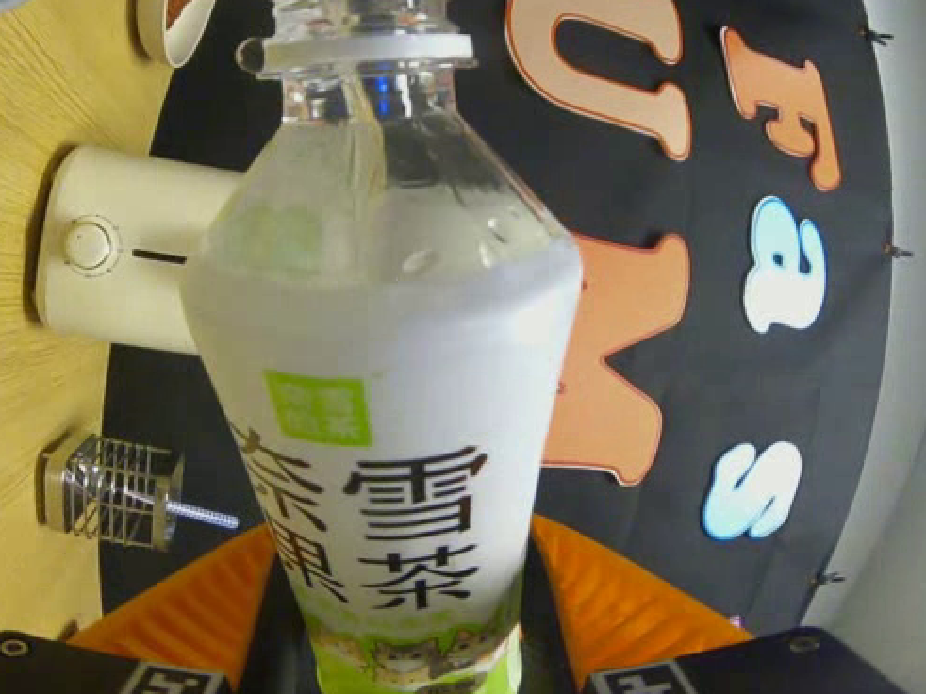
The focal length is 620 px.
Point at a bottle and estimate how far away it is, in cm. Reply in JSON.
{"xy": [385, 266], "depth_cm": 7.0}
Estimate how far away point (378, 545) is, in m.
0.085
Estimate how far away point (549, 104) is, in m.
0.679
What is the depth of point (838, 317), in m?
0.862
